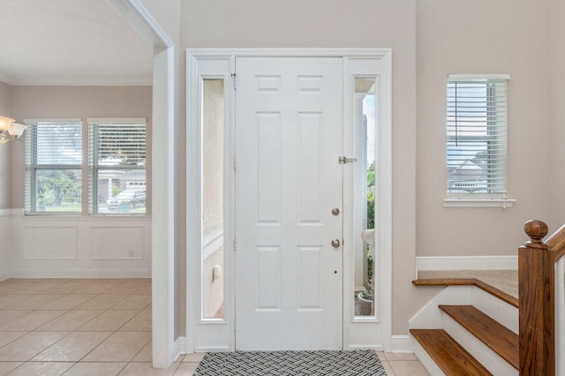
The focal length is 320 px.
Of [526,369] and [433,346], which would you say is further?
[433,346]

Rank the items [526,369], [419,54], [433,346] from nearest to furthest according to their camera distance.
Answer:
[526,369], [433,346], [419,54]

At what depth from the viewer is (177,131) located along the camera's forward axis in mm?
2502

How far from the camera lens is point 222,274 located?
257 cm

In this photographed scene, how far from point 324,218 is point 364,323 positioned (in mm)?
899

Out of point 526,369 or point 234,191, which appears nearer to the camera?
point 526,369

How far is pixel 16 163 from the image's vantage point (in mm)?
4699

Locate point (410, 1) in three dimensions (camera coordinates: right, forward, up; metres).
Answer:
(1.02, 2.53, 1.48)

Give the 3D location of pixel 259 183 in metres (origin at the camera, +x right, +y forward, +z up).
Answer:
(-0.18, 2.57, 0.04)

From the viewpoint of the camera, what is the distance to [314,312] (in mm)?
2545

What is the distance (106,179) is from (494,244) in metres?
4.93

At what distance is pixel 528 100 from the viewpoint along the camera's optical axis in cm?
287

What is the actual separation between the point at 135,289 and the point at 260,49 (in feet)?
11.3

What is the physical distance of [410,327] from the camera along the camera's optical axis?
2.55m

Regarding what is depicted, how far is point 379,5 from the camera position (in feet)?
8.29

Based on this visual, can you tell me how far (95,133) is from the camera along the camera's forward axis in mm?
4707

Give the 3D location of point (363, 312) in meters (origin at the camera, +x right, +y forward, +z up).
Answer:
(0.66, 2.59, -1.01)

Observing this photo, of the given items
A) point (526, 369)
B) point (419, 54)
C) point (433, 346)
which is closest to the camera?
point (526, 369)

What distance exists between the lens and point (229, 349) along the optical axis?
2.53 metres

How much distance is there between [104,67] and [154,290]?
3368 millimetres

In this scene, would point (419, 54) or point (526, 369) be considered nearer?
point (526, 369)

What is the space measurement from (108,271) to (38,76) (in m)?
2.99

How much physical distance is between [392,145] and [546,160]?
1.54 m
